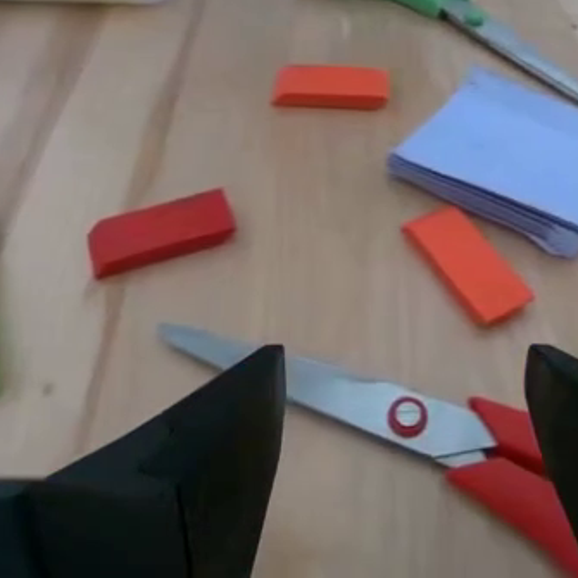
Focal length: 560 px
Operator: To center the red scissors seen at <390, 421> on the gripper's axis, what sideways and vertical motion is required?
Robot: 0.1 centimetres to the right, then 3.6 centimetres down.
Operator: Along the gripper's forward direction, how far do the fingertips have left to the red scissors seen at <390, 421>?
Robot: 3.3 centimetres.
